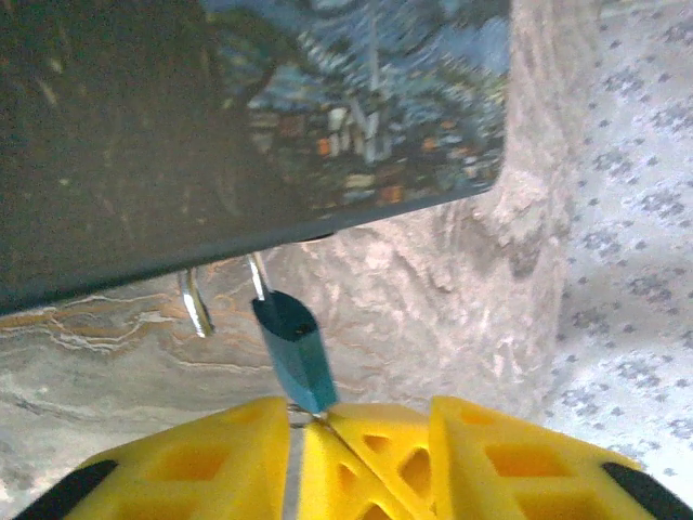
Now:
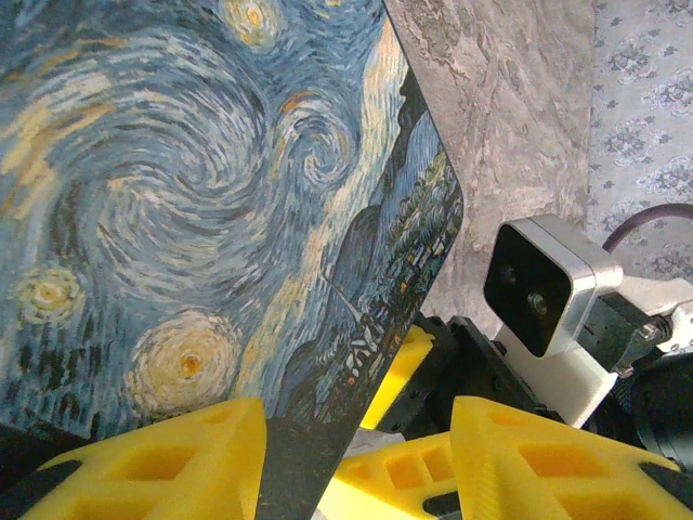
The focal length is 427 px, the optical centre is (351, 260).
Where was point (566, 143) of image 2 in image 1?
[563, 146]
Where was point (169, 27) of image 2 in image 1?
out of view
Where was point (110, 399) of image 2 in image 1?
moved
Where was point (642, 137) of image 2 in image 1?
[631, 158]
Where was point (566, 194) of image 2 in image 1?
[558, 197]
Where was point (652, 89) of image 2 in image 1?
[644, 112]
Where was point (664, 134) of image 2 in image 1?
[652, 157]
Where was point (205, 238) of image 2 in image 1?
out of view
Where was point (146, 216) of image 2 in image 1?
out of view
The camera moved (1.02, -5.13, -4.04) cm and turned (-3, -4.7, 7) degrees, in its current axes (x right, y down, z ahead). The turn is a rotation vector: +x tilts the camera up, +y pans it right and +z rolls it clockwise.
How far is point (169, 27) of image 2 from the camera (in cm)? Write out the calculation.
Match in image 1: out of view, so can't triangulate
Estimated depth ≈ 7.9 cm
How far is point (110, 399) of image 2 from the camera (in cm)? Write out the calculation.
Match in image 1: it moved, so can't triangulate
Estimated depth ≈ 7.6 cm
